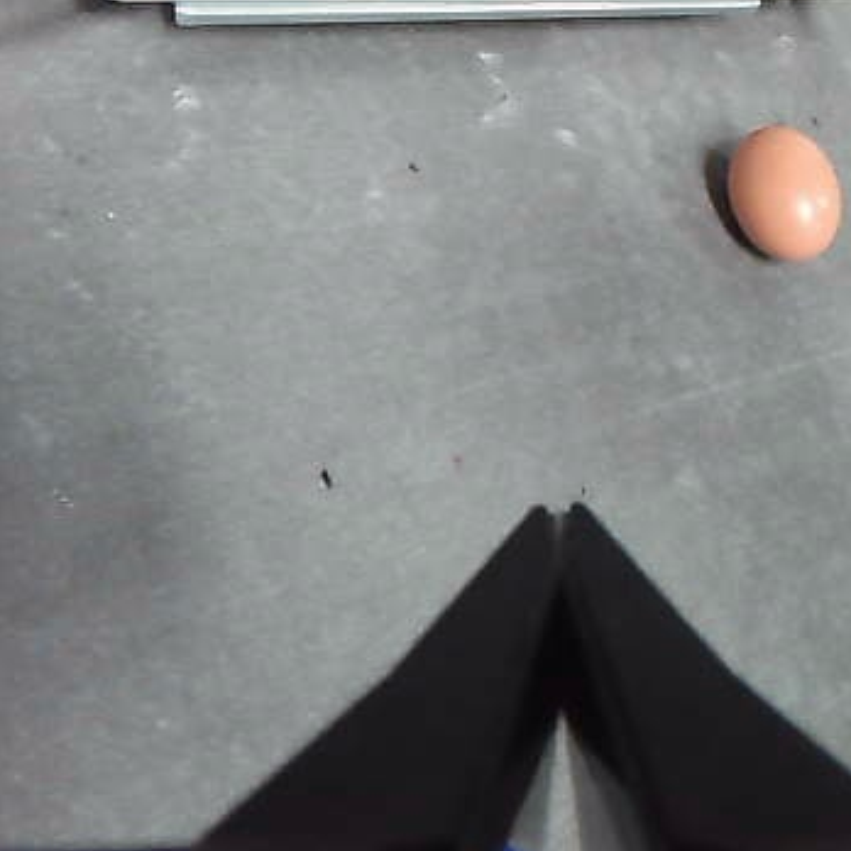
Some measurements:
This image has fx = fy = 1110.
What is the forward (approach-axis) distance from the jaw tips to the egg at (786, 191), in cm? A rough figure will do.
33 centimeters
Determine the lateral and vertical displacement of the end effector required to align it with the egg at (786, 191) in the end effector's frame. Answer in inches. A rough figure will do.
4 inches right, 2 inches down
